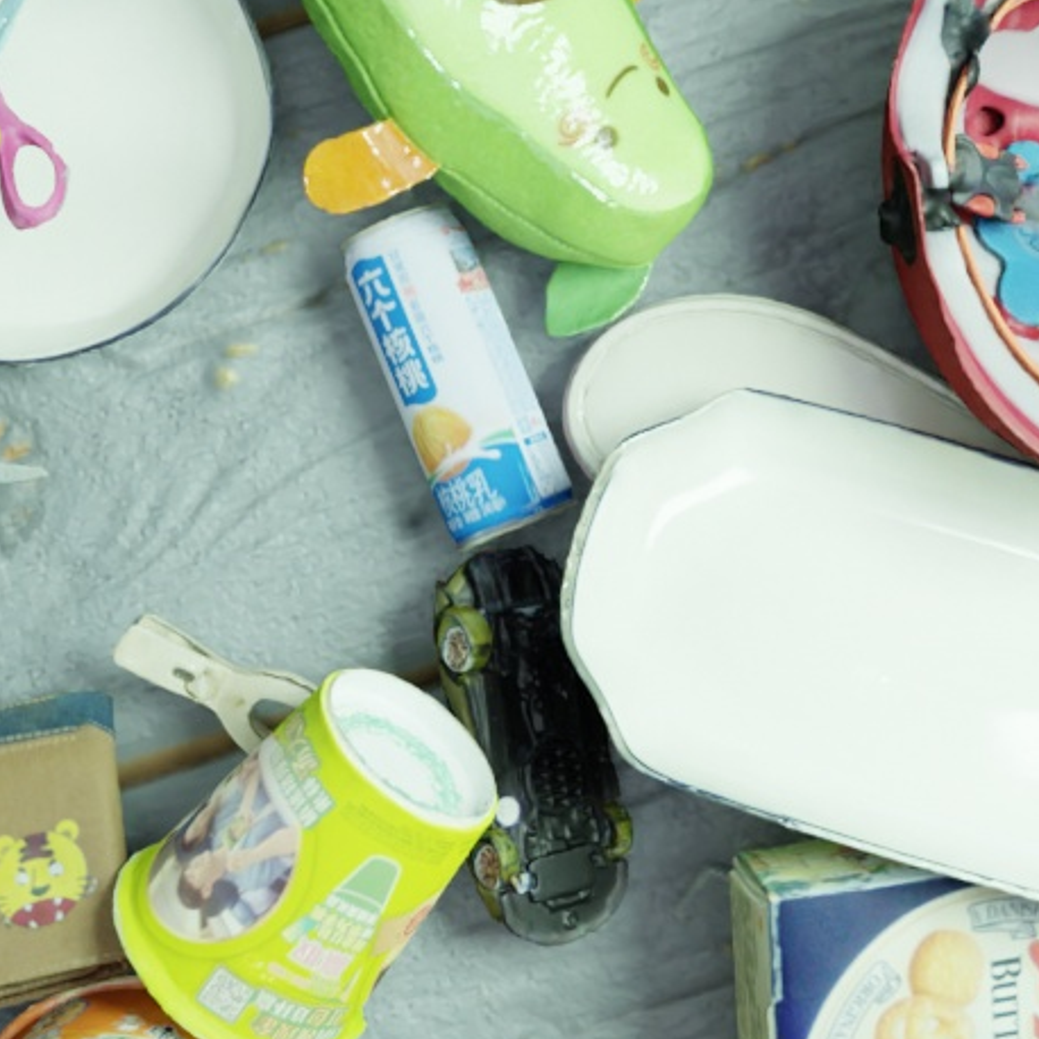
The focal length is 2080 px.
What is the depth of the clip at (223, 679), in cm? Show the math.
Edge pixels: (136, 620), (282, 720)
Real size ≈ 7.2 cm
Size in the image = √((282 − 136)² + (720 − 620)²) = 177 px
Distance = focal length × real size ÷ size in the image = 2080 × 7.2 ÷ 177 = 84.6 cm
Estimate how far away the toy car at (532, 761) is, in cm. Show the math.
Edge pixels: (504, 546), (564, 943)
Real size ≈ 16.0 cm
Size in the image = √((564 − 504)² + (943 − 546)²) = 402 px
Distance = focal length × real size ÷ size in the image = 2080 × 16.0 ÷ 402 = 82.8 cm
